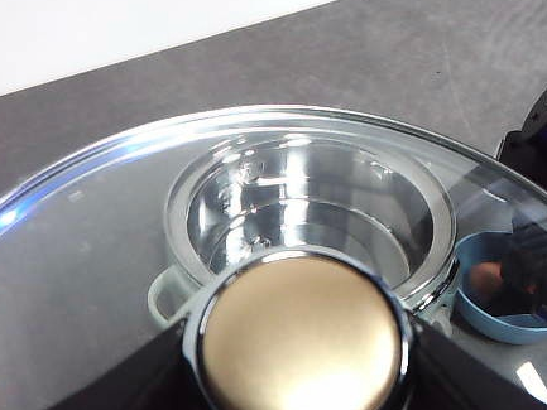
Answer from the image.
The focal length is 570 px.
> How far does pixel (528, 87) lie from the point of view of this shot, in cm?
82.7 cm.
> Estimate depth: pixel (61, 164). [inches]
7.9 in.
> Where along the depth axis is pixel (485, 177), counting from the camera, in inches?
8.2 in.
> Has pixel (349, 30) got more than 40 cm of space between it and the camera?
Yes.
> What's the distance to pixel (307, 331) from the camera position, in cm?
10.2 cm.
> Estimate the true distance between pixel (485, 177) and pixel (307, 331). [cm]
13.4 cm.
